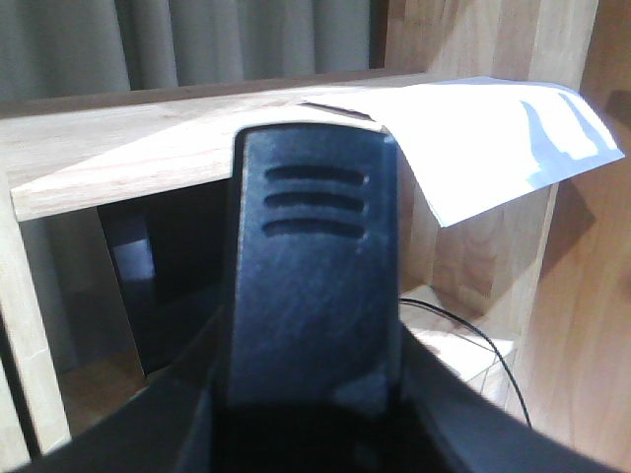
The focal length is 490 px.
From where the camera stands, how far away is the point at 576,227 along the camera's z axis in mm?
605

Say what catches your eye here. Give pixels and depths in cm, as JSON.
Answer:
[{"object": "stapler", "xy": [315, 256], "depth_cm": 8.4}]

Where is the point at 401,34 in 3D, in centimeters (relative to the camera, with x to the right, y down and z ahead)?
(14.3, -26.5, 72.3)

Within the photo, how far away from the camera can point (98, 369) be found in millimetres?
624

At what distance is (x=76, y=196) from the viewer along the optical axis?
0.27 m

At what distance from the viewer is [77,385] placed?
59.8 cm

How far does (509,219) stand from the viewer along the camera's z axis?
0.65 metres

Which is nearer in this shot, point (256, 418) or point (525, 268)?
point (256, 418)

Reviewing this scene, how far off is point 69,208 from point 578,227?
1.877 feet

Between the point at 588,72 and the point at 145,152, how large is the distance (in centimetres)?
48.9

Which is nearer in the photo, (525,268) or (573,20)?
(573,20)

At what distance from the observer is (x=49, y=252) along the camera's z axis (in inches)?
23.98

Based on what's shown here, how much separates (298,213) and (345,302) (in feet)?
0.06

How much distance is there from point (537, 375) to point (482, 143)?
1.445ft

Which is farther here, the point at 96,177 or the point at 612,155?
the point at 612,155

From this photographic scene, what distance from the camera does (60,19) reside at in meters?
0.55

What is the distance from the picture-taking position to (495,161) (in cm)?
42.2

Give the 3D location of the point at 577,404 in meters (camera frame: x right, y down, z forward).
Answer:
(0.371, 0.259, 0.669)
